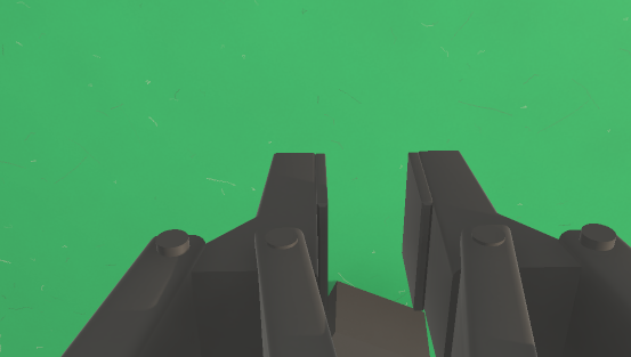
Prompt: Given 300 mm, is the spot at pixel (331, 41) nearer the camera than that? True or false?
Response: true

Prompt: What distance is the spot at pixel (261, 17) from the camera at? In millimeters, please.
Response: ~198 mm

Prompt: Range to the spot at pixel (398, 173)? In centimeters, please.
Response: ~22.1 cm

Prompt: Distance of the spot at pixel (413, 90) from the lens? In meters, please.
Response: ~0.207 m

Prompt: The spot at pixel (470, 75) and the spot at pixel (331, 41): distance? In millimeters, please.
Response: ~41 mm

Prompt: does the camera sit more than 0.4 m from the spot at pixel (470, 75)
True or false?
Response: false

